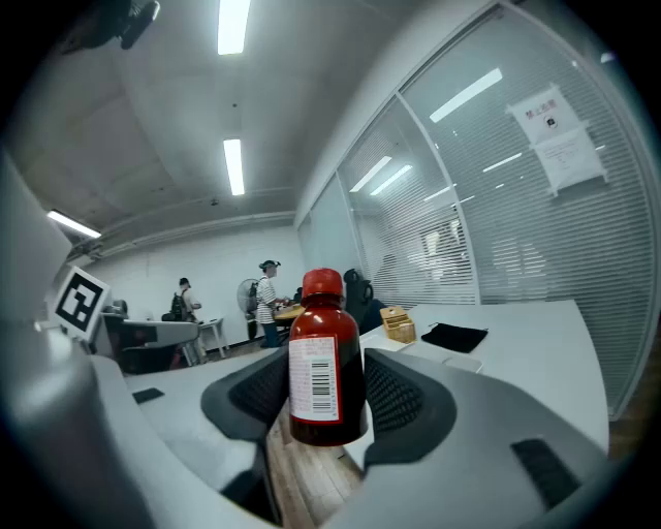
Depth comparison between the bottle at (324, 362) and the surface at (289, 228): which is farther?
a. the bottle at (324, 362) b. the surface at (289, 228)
b. the surface at (289, 228)

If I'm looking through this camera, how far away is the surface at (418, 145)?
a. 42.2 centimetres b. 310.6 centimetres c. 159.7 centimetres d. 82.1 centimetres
d. 82.1 centimetres

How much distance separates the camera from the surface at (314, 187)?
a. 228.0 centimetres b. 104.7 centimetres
a. 228.0 centimetres

